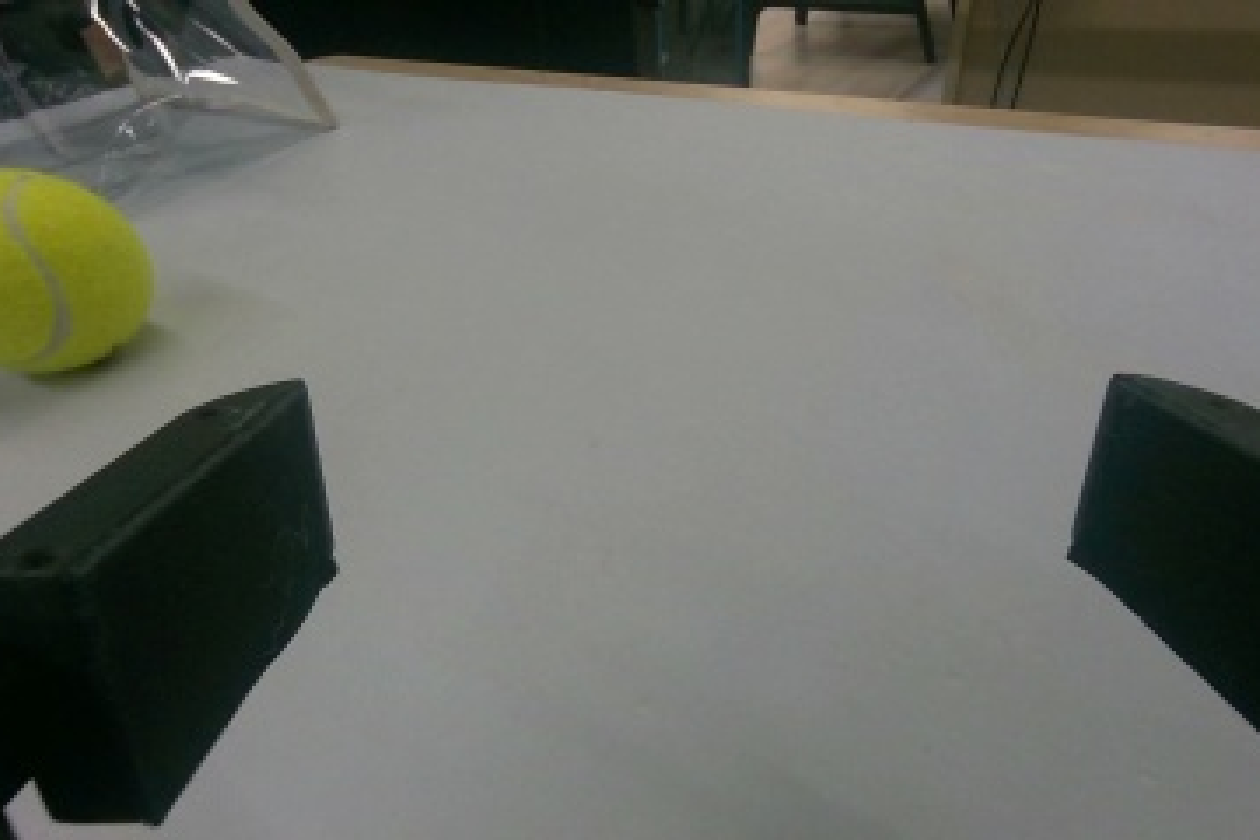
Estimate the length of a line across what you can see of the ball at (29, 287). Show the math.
Actual size: about 6.5 cm
Endpoints: (29, 169), (29, 372)
Size in pixels = 372 - 169 = 203 px
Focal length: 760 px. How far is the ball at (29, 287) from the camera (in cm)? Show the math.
Distance from the camera = focal length * actual size / size in pixels = 760 * 6.5 / 203 = 24.3 cm
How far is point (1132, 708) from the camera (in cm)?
14.0
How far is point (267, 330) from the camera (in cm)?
28.1
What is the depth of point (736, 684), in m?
0.151
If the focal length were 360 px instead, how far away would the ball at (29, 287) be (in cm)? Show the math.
Distance from the camera = focal length * actual size / size in pixels = 360 * 6.5 / 203 = 11.5 cm
